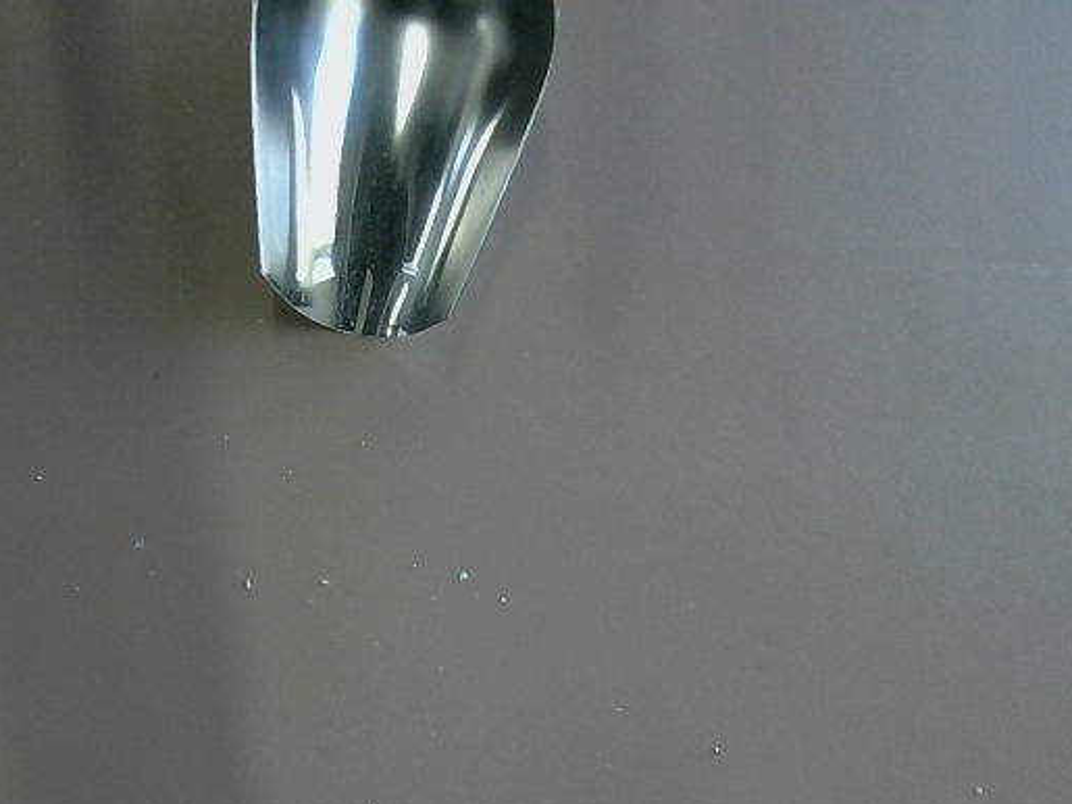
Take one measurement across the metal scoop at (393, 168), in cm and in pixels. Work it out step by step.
Physical span ≈ 8.5 cm
Edge pixels: (257, 168), (513, 168)
Span in the image = 513 − 257 = 256 px
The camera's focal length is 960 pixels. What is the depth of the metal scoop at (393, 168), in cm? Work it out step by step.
Depth = focal length × physical span ÷ span in the image = 960 × 8.5 ÷ 256 = 31.9 cm
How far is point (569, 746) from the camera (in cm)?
37.4
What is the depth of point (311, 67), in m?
0.313
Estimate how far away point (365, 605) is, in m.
0.364
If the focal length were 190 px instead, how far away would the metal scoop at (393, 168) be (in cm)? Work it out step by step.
Depth = focal length × physical span ÷ span in the image = 190 × 8.5 ÷ 256 = 6.3 cm
